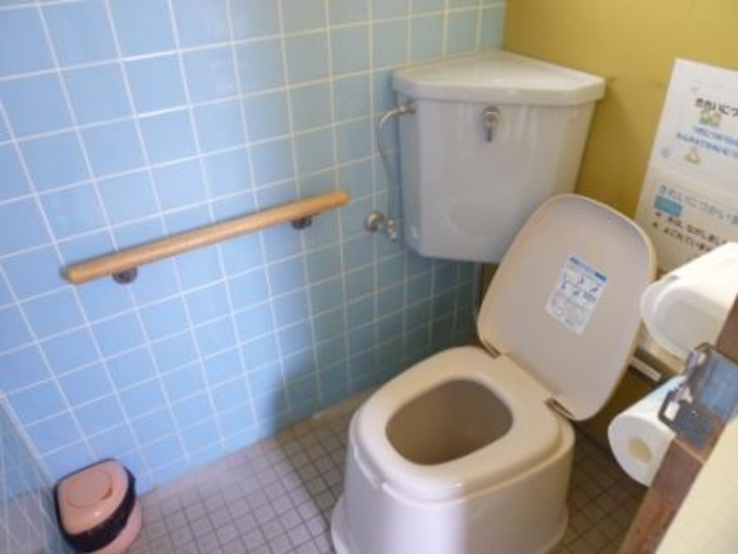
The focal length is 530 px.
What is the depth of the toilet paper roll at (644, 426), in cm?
65.1
